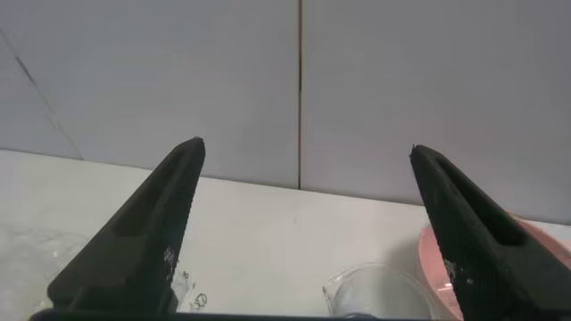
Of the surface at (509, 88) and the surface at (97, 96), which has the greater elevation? the surface at (509, 88)
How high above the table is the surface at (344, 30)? 241 millimetres
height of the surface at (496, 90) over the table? 187 millimetres
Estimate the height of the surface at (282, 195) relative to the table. 0 millimetres
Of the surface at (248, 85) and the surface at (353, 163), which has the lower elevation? the surface at (353, 163)
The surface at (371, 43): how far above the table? 229 millimetres
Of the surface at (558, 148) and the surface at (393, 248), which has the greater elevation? the surface at (558, 148)
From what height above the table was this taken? 332 millimetres
